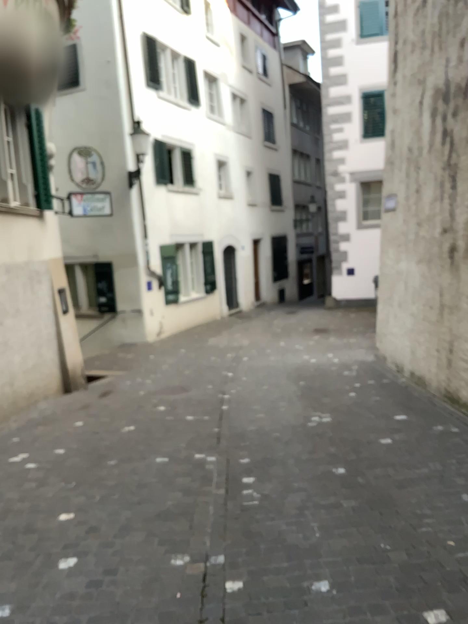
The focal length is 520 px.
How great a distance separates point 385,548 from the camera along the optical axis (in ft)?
8.98

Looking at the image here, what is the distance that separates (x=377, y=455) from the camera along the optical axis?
13.8 feet

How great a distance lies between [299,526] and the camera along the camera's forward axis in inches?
121

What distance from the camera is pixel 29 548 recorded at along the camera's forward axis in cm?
299

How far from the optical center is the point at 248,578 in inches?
101

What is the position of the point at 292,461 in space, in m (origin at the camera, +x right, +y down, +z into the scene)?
(0.49, 1.27, 4.28)

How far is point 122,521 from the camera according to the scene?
331 cm

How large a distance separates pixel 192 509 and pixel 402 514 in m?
1.32

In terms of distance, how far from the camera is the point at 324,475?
389 centimetres

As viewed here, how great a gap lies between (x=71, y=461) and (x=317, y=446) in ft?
7.08

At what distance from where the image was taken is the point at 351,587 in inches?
94.7

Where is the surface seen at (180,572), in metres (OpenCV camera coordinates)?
(-0.27, 1.36, 2.67)

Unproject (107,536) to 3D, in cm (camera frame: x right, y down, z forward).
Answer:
(-74, 137, 311)

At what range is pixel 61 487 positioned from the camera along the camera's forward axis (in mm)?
3953
